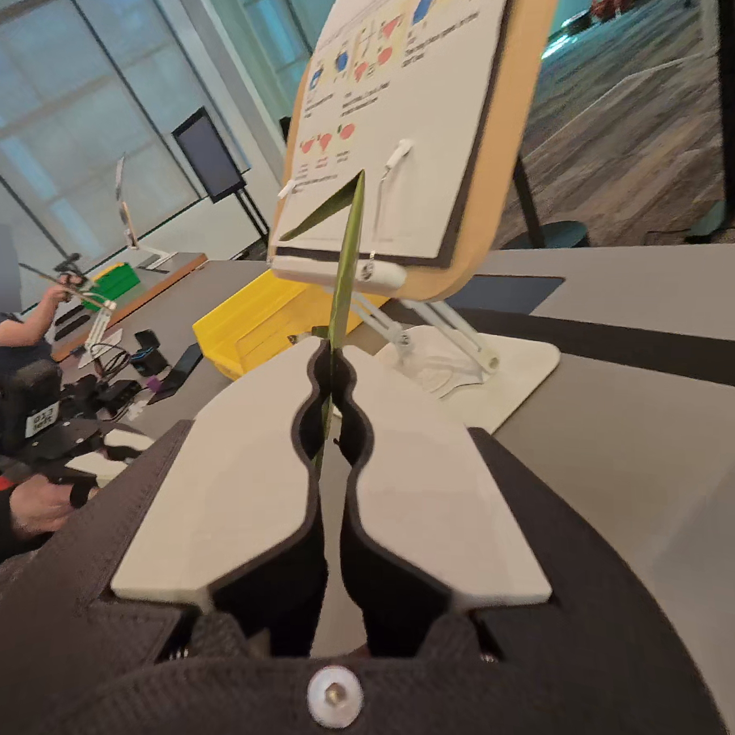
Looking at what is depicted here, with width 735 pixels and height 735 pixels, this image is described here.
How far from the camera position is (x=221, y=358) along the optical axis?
69.6 cm

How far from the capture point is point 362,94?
0.387 metres

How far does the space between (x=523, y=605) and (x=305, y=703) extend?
3.3cm

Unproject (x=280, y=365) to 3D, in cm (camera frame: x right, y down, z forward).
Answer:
(-2.2, 0.0, 11.1)

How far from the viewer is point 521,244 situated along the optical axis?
2.115 metres

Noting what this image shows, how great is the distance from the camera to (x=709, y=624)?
9.12 inches

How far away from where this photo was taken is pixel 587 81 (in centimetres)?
430.0

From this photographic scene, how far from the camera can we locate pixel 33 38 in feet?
13.235

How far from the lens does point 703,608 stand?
237 mm

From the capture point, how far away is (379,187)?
0.347 m

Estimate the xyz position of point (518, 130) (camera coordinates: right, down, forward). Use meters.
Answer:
(0.079, -0.127, 0.260)

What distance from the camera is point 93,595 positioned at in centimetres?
5.8

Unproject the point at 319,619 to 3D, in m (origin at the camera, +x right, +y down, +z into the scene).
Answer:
(-0.038, 0.183, 0.321)
